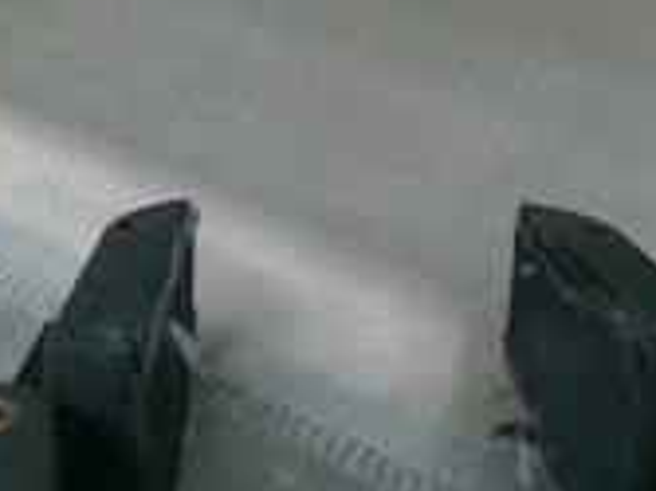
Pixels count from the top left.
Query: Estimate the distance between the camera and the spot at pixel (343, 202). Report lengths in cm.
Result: The depth is 11.0 centimeters.
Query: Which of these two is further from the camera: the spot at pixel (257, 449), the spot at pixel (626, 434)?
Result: The spot at pixel (257, 449).
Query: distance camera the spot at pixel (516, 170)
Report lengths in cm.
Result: 11.4 centimeters, roughly.
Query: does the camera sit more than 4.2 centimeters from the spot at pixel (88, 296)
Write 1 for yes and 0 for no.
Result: 1
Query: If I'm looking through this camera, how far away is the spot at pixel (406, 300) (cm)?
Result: 10.2 centimeters, roughly.
